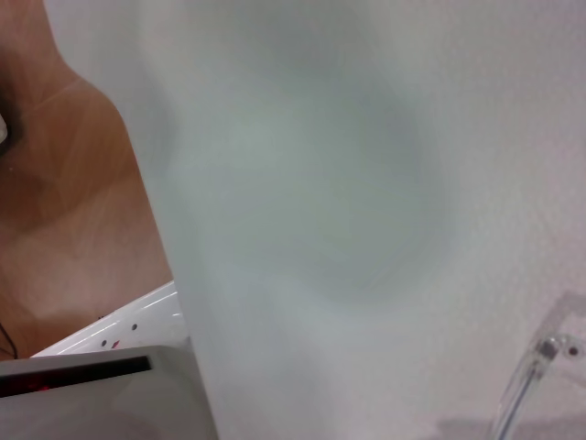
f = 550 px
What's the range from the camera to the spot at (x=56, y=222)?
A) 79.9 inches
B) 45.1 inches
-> B) 45.1 inches
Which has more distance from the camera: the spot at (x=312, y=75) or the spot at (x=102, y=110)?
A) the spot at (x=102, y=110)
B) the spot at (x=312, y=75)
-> A) the spot at (x=102, y=110)
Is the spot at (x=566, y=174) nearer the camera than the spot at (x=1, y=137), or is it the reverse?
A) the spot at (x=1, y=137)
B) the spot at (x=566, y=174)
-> B) the spot at (x=566, y=174)
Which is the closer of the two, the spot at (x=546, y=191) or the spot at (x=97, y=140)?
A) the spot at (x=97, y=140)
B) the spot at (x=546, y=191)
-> B) the spot at (x=546, y=191)
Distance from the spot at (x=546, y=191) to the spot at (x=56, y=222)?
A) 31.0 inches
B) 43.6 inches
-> B) 43.6 inches
